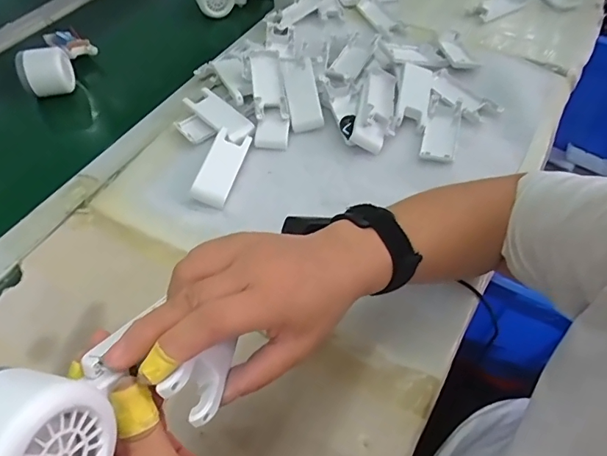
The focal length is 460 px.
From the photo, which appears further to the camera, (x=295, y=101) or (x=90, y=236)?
(x=295, y=101)

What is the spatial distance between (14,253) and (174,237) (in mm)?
161

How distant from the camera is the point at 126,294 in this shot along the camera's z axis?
43.8 cm

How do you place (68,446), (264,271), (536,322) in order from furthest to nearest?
(536,322)
(264,271)
(68,446)

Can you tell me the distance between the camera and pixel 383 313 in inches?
16.62

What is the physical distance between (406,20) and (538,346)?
48.4cm

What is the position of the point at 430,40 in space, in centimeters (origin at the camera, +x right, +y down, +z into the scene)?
(17.7, -26.1, 64.2)

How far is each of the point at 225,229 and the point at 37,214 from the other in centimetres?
20.6

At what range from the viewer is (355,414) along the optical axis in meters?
0.376

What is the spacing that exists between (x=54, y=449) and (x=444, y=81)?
0.574 m

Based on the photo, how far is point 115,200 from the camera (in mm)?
496

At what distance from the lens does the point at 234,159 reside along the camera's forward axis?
0.514 metres

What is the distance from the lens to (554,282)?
0.310 metres

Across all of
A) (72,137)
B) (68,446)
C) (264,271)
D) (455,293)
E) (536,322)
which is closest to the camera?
(68,446)

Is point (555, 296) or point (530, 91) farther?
point (530, 91)

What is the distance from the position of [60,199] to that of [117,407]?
35.1cm

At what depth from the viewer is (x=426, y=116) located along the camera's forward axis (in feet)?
1.823

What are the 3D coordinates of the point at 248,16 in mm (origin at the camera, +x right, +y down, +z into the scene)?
(-89, -340, 738)

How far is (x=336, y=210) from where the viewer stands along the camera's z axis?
0.506m

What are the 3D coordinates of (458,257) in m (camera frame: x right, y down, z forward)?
(0.126, 0.024, 0.372)

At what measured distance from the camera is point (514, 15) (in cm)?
67.9

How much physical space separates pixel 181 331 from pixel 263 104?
14.70 inches
